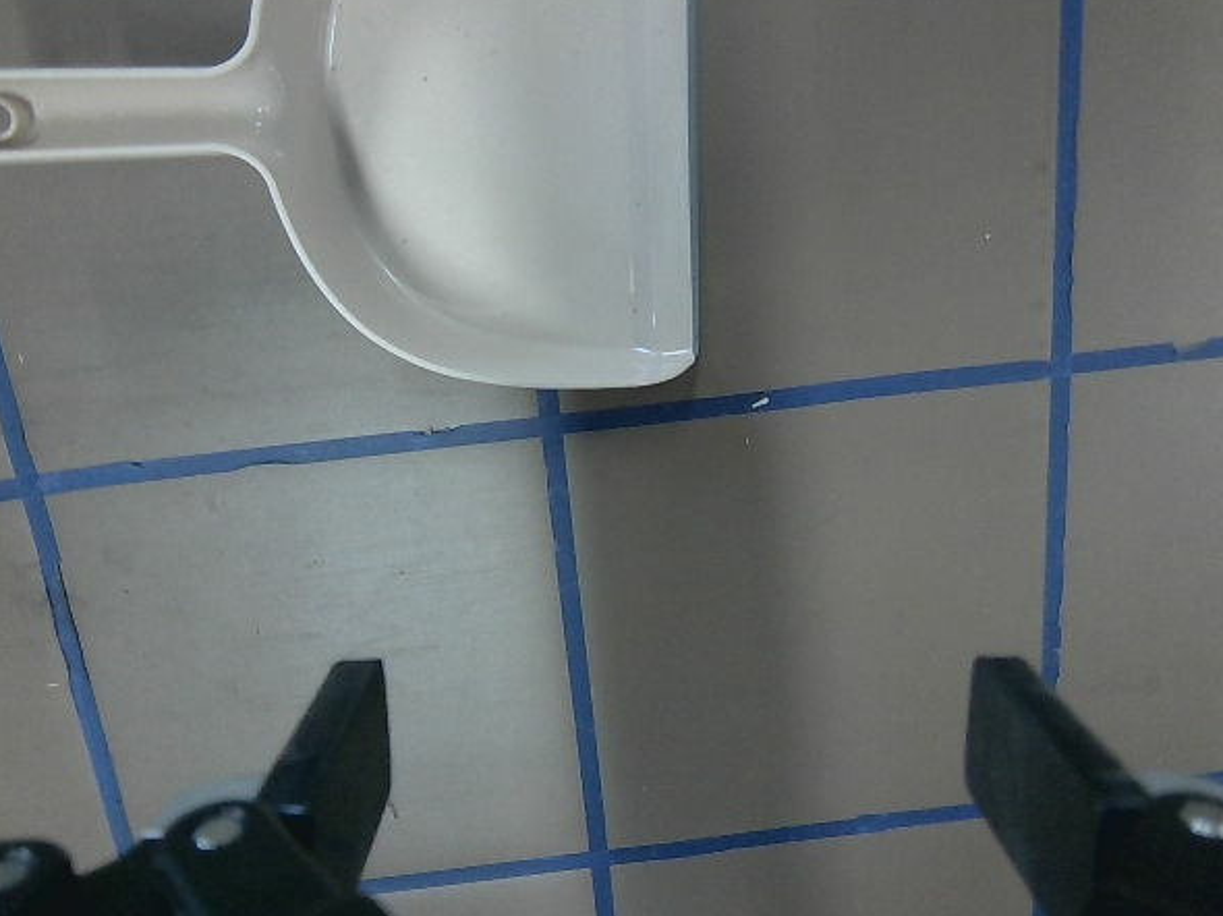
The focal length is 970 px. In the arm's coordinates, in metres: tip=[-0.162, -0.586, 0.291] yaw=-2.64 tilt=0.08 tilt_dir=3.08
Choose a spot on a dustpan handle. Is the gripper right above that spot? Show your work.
Dustpan handle: at (50, 115)
Going straight down, the gripper lands at: (606, 368)
Offset right in the picture ≈ -0.193 m
Offset up in the picture ≈ 0.105 m
Picture right, in the arm's axes = (cos(yaw), sin(yaw)) = (cos(-2.64), sin(-2.64)) = (-0.877, -0.481)
Picture up, in the arm's axes = (-sin(yaw), cos(yaw)) = (0.481, -0.877)
Move = offset right · picture right + offset up · picture up = -0.193 · (-0.877, -0.481) + 0.105 · (0.481, -0.877) = (0.220, 0.001) m
Target = tip + move = (-0.162, -0.586) + (0.220, 0.001) = (0.058, -0.585) m
Distance to move = √(0.220² + 0.001²) = 0.220 m
Lined up (within 0.02 m)? 0.220 ≥ 0.02, so no
